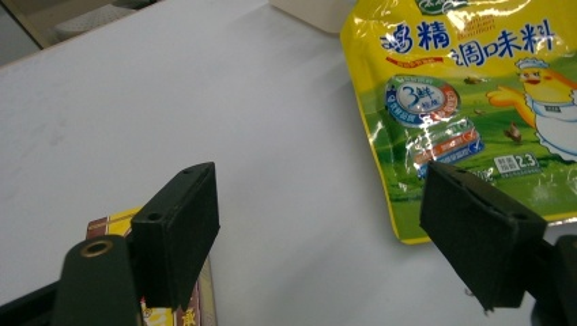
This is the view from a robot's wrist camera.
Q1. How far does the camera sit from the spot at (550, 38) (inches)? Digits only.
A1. 7.0

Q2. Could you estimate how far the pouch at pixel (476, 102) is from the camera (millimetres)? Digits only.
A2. 166

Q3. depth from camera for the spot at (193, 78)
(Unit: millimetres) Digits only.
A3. 280

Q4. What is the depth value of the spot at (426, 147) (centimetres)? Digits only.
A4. 15.9

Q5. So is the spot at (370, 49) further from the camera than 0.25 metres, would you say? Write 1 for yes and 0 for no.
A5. 0

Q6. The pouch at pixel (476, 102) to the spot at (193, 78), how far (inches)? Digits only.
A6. 9.1

